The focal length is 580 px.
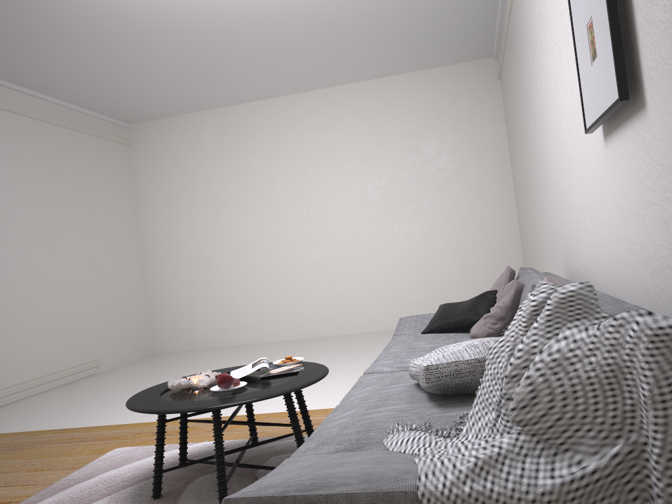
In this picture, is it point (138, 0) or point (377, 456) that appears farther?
point (138, 0)

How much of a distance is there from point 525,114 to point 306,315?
3987 millimetres

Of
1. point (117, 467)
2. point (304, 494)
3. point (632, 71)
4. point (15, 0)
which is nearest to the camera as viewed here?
point (304, 494)

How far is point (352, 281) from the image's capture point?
7.54 meters

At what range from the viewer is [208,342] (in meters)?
7.93

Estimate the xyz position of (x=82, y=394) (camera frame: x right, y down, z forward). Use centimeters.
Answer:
(-265, 136, 556)

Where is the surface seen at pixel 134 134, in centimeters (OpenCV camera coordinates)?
(-313, -165, 810)

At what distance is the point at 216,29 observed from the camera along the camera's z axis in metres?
5.35

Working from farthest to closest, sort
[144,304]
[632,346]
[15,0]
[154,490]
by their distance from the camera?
[144,304] > [15,0] > [154,490] > [632,346]

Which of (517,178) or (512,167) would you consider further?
(512,167)

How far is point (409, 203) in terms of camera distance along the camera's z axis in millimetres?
7384

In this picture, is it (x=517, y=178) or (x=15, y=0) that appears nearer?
(x=15, y=0)

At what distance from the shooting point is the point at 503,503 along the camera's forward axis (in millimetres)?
1078

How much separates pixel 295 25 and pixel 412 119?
2321 mm

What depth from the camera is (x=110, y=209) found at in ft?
24.6

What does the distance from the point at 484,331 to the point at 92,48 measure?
4558mm

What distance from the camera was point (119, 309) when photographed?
24.3ft

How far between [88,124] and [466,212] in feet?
15.9

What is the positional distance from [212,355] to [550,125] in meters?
5.05

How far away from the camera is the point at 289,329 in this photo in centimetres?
771

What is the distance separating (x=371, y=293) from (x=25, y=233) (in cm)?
397

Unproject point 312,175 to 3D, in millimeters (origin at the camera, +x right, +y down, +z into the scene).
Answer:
(-611, -1010, 7620)

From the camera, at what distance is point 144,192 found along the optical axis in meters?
8.08
